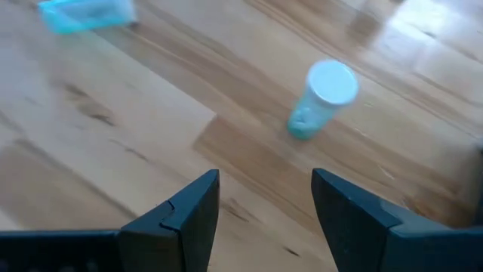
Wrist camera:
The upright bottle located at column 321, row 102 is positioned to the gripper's right.
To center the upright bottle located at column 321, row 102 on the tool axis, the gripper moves 28 mm to the right and 28 mm up.
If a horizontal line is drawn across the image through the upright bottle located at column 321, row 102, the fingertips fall below it.
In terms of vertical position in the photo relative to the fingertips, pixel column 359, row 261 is further down.
